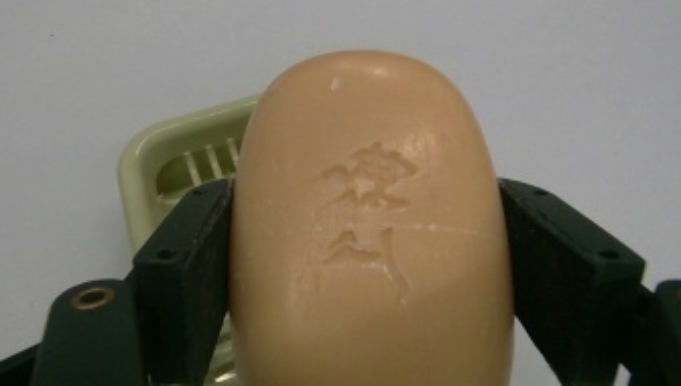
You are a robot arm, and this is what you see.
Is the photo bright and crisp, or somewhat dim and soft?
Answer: The photo is somewhat dim and soft.
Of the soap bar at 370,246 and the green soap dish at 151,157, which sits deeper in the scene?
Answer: the green soap dish
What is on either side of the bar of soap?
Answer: A dark gripper finger is on each side of the soap.
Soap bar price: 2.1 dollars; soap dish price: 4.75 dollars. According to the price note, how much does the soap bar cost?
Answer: The soap bar costs 2.1 dollars.
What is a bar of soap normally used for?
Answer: Washing hands and body
